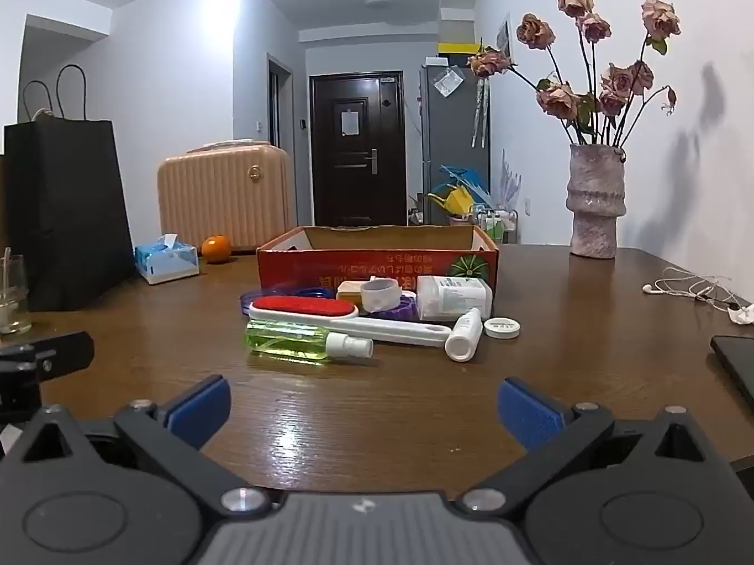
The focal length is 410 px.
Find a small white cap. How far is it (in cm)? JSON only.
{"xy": [338, 346], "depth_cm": 37.3}
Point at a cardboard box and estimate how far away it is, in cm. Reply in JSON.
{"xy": [307, 256], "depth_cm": 54.5}
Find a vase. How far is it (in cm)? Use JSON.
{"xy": [596, 189], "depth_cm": 72.2}
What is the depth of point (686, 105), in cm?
60.0
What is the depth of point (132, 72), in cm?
278.6
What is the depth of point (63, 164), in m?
0.520
